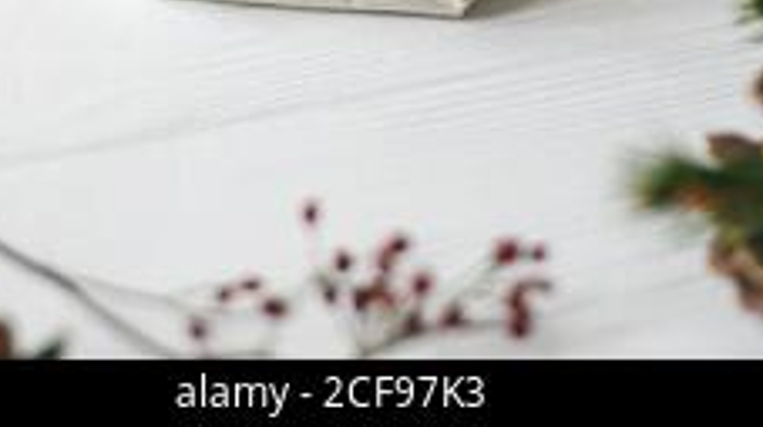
What's the camera depth reading for the point at (290,237)?
around 0.789 meters
I'd like the distance from the camera to the point at (707,270).
around 0.783 meters
How much is the distance from the berry sprig at (381,294) to the point at (445,163)?
around 0.074 meters
Give me the direct distance from the point at (290,237) to the point at (707,270).
around 0.139 meters
Estimate the camera's range to the berry sprig at (381,294).
around 0.759 meters
Looking at this photo, what's the depth of the point at (445,163)?
around 0.820 meters
What distance is the point at (542,122) from the camera at?
around 0.840 meters
